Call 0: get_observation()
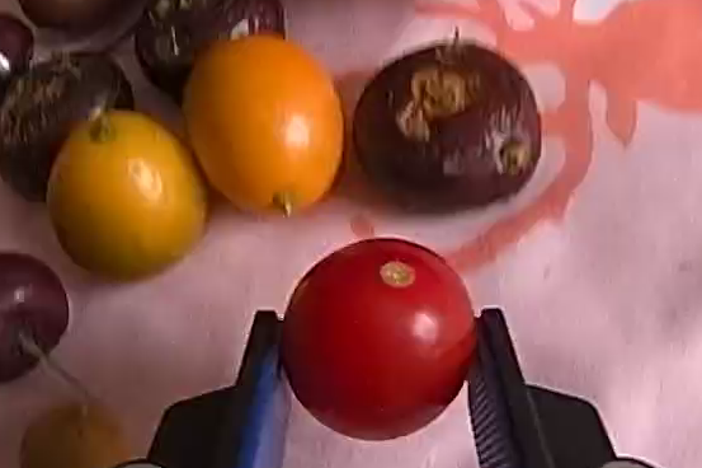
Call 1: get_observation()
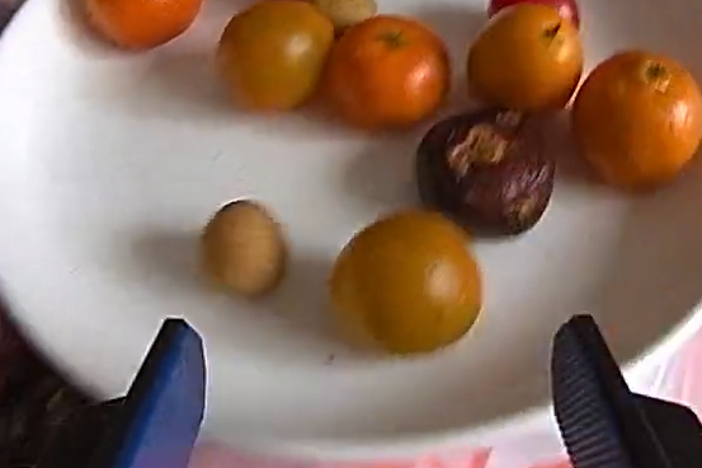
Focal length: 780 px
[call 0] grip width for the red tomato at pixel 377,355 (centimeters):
2.9
